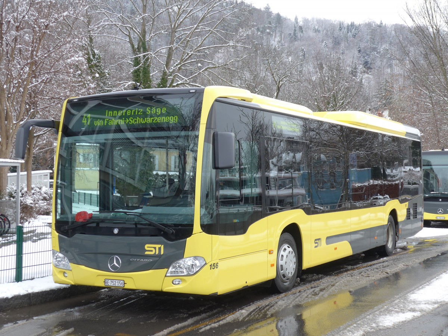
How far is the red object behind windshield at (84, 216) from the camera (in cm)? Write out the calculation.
Edges: (75, 216), (92, 216)
Real span ≈ 22.9 cm
Apparent span = 92 - 75 = 17 px
Focal length ≈ 500 px
Distance from the camera = focal length * real span / apparent span = 500 * 22.9 / 17 = 673.5 cm
